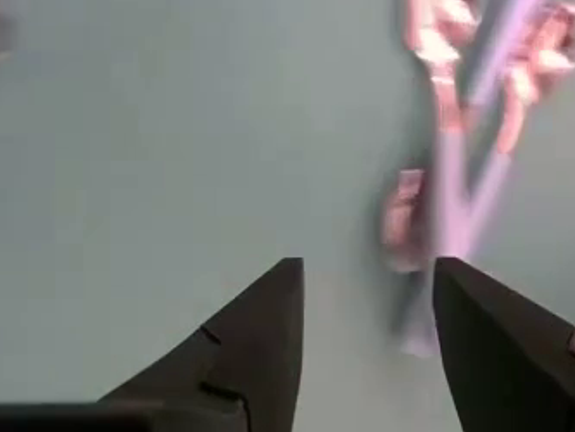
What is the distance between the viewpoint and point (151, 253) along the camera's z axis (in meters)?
0.19

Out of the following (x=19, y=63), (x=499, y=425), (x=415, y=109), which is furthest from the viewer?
(x=415, y=109)

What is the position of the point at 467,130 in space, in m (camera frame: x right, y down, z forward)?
(0.073, -0.035, 0.220)

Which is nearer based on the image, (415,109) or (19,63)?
(19,63)

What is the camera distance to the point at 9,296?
0.17 metres

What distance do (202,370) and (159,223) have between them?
125mm

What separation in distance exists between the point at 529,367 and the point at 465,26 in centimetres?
17.7

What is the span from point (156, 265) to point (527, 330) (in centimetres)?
13.5

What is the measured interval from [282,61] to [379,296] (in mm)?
96

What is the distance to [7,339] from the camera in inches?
6.88

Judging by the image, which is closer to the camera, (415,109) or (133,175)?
(133,175)

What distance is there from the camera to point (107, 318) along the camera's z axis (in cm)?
18.4

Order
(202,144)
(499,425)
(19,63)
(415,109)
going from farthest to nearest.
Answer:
(415,109) → (202,144) → (19,63) → (499,425)

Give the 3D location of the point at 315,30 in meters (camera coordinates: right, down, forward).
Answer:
(0.010, -0.065, 0.193)

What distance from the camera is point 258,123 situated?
0.19 metres

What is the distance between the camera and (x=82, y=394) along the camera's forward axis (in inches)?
7.27

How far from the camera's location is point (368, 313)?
217mm

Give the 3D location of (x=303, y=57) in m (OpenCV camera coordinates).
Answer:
(0.006, -0.055, 0.193)

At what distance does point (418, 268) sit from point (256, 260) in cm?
6.7

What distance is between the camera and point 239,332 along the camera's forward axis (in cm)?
7.4

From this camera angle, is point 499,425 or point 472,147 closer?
point 499,425

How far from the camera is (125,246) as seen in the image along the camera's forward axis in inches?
7.17

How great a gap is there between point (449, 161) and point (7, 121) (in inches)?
6.09
